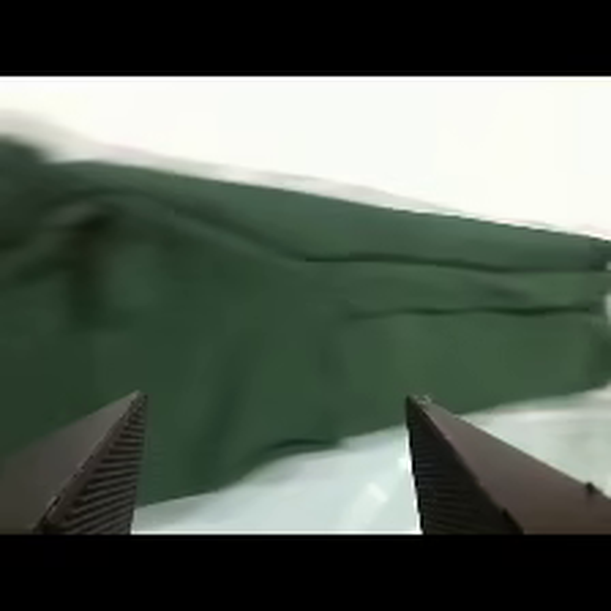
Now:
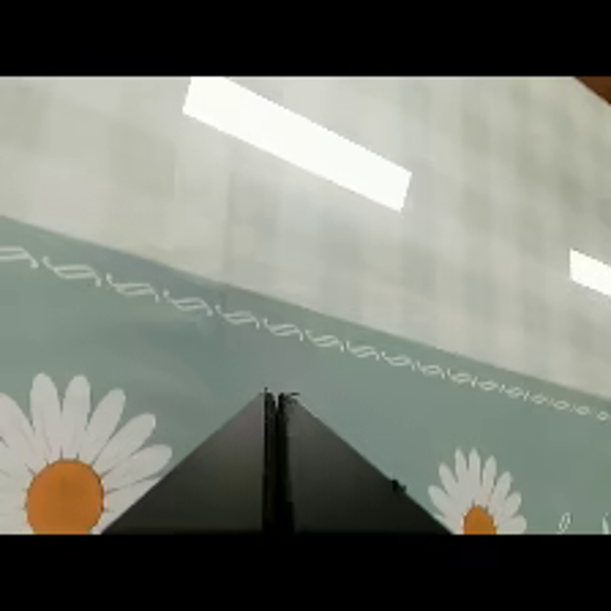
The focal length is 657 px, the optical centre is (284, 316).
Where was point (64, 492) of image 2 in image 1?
out of view
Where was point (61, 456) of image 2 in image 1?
out of view
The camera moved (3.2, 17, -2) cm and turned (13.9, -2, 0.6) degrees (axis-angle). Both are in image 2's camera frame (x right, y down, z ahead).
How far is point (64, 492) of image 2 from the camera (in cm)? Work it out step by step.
Match in image 1: out of view, so can't triangulate
Estimated depth: about 31.5 cm
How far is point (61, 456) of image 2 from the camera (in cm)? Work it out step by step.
Match in image 1: out of view, so can't triangulate
Estimated depth: about 31.9 cm
